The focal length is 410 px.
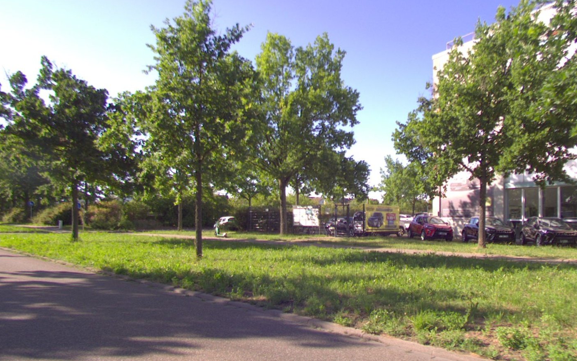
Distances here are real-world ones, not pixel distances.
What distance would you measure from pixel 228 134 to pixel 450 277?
758 centimetres

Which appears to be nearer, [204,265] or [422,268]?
[422,268]

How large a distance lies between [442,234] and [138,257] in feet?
55.2

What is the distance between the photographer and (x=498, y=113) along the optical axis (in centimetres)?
1613

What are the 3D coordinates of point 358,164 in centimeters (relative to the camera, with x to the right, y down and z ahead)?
(407, -89, 2378)

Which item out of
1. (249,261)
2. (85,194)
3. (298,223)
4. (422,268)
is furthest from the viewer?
(85,194)

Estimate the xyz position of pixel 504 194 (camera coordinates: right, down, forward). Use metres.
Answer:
(13.72, 0.83, 25.02)

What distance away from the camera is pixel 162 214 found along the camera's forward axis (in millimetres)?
52411

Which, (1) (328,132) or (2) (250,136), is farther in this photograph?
(1) (328,132)

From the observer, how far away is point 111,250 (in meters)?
18.9

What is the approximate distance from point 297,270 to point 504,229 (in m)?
15.2

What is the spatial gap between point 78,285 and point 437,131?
13235mm

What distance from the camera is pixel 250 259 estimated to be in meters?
14.4

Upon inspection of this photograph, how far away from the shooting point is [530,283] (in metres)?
8.26

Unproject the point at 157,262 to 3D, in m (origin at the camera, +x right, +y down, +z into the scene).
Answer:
(-4.44, 2.71, 14.30)

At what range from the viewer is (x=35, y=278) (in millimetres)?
11310

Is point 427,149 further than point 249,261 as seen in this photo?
Yes

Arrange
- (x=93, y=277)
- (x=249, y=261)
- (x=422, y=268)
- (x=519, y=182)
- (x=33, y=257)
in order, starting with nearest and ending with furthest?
(x=422, y=268)
(x=93, y=277)
(x=249, y=261)
(x=33, y=257)
(x=519, y=182)

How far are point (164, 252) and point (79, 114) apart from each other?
855cm

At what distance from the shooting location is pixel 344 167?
24.4 meters

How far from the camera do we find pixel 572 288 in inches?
287

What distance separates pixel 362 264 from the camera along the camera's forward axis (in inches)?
479

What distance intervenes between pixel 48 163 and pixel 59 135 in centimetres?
195
